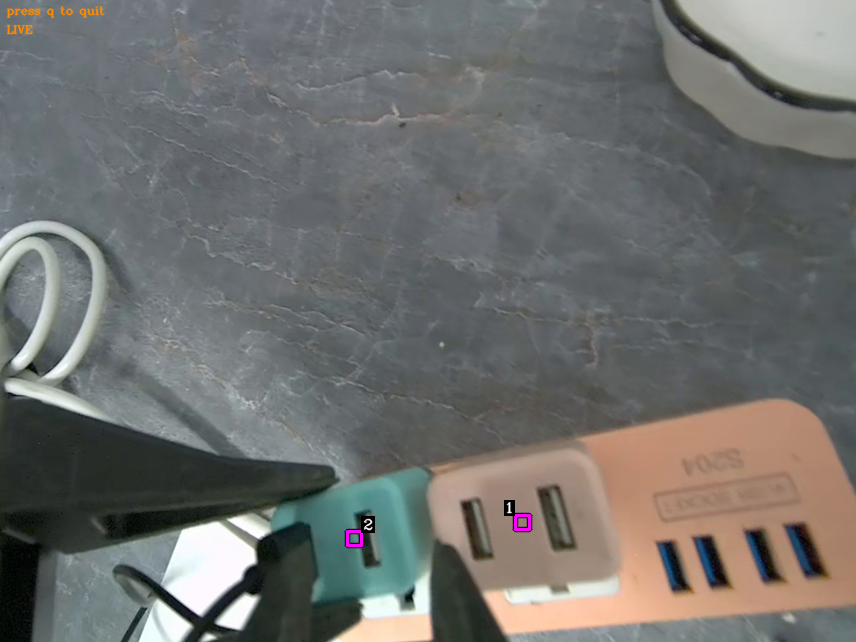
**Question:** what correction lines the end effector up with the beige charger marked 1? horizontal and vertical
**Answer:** 3.3 cm to the right / 0.3 cm up

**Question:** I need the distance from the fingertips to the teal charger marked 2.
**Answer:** Roughly 2.0 cm

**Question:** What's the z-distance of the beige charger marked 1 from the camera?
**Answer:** Roughly 10.1 cm

